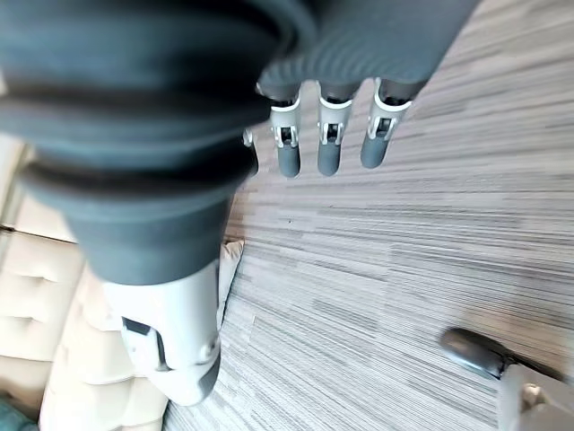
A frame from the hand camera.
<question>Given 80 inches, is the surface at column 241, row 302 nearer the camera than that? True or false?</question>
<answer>true</answer>
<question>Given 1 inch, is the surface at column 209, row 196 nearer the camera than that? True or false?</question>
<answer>false</answer>
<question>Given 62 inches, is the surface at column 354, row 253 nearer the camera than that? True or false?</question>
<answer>true</answer>
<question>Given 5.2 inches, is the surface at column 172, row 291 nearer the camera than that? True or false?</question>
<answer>true</answer>
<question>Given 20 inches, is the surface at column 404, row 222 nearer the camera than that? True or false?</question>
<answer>false</answer>
